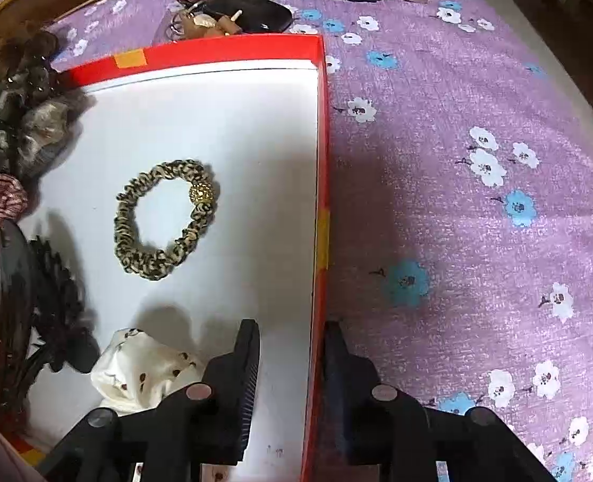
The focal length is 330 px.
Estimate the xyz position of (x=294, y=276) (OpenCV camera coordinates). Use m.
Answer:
(-0.001, 0.016, 0.146)

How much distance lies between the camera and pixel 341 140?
0.579 ft

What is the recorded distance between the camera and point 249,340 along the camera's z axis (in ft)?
0.348

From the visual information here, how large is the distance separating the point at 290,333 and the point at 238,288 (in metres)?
0.031

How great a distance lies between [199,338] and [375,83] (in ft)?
0.604

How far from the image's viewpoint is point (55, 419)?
122mm

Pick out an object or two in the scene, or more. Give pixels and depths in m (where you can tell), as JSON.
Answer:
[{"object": "red box", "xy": [322, 156]}, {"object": "cream scrunchie", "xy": [144, 370], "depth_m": 0.101}, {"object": "purple floral tablecloth", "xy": [477, 225], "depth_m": 0.150}, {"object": "grey scrunchie", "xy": [22, 128], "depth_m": 0.151}, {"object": "leopard-print hair tie", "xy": [165, 219]}]

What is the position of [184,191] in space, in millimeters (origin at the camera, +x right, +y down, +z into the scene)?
(-59, -27, 165)

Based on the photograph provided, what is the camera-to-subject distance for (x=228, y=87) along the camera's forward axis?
19.1 centimetres

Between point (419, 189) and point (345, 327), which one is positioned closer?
point (345, 327)

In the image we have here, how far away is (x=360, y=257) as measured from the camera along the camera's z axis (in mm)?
151

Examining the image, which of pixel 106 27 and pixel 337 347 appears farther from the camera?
pixel 106 27

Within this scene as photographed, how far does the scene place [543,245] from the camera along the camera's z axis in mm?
142

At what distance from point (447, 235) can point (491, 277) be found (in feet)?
0.103

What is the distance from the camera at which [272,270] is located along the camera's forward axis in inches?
5.81

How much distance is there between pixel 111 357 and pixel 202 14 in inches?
9.78

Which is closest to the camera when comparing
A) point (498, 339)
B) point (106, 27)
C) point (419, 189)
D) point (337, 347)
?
point (337, 347)

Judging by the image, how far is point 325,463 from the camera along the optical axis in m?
0.117
